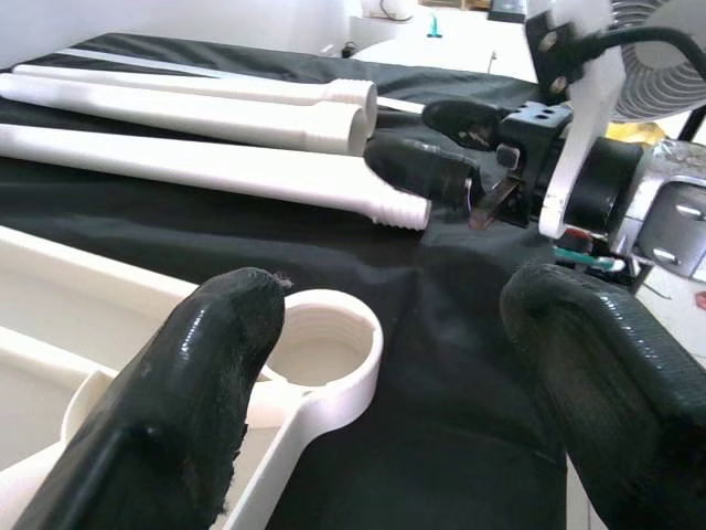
how much further back is pixel (355, 155) compared to pixel (588, 42)
Tell me briefly. It's 16.9 cm farther away.
I need to know: is pixel (60, 209) nearer the camera than pixel (204, 139) is? yes
Which is further off, pixel (63, 188) or pixel (601, 173)? Tell me briefly. The more distant is pixel (63, 188).
Pixel (458, 403) — depth? Tell me briefly. 22.0 cm.
